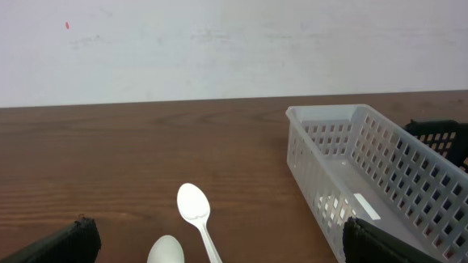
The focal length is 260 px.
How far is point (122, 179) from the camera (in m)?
0.374
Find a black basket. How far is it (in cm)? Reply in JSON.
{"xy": [446, 135], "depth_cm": 36.8}
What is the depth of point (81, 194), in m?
0.347
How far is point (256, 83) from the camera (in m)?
0.599
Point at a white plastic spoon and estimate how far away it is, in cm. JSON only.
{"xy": [166, 260], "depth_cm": 26.1}
